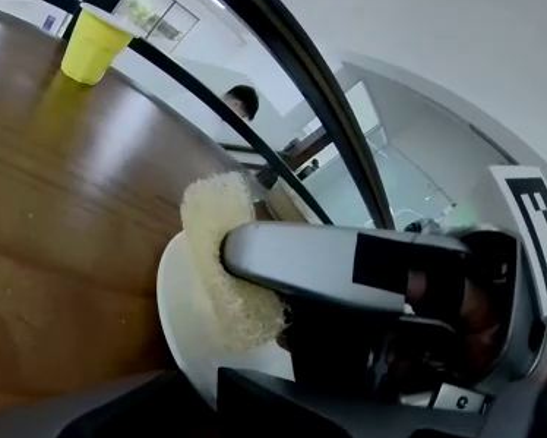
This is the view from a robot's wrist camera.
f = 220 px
I want the depth gap: how far behind the sponge seen at (239,308) is the spot at pixel (177,157)?
a) 0.050 m b) 0.089 m c) 0.157 m
Answer: c
I want the depth gap: how far behind the spot at pixel (47,84) is the spot at pixel (296,125)?
a) 5.263 m b) 3.344 m
Answer: b
I want the depth gap: how far behind the spot at pixel (231,182) is the spot at pixel (187,161)?
a) 0.156 m b) 0.094 m c) 0.057 m
Answer: a
